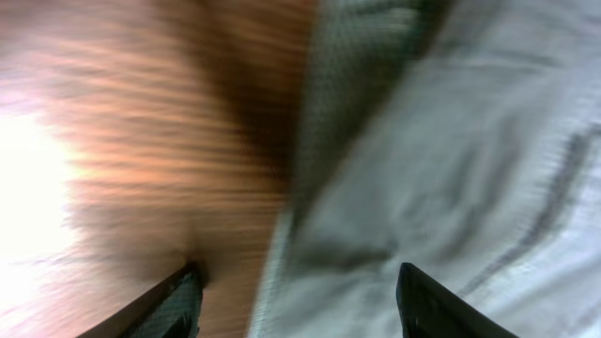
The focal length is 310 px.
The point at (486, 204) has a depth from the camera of fourteen centimetres.
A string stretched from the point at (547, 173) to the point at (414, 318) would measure twelve centimetres.
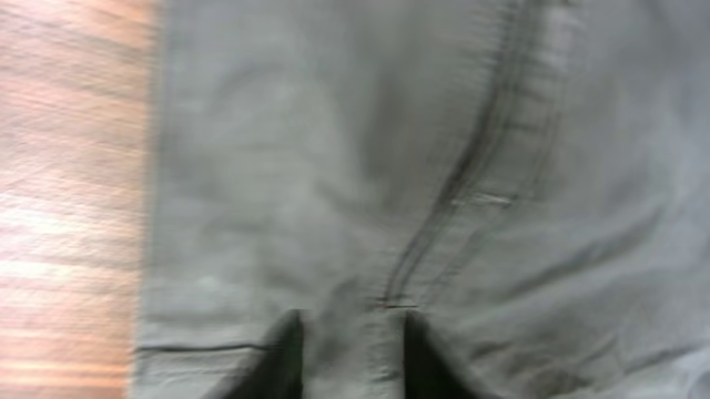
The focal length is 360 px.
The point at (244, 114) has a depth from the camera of twelve centimetres.
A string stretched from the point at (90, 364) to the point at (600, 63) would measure twenty-five centimetres.
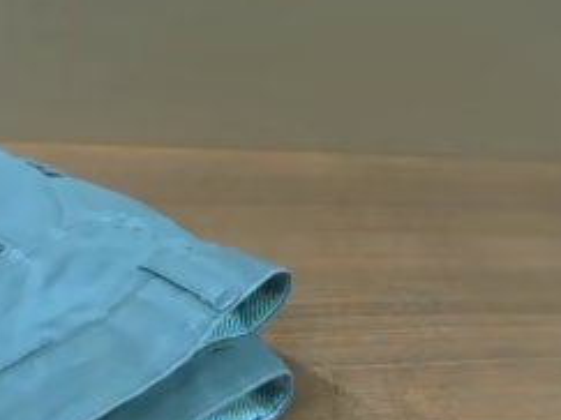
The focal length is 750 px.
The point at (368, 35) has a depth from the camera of fifty-nine centimetres.
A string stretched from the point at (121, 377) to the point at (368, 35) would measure thirty-nine centimetres.
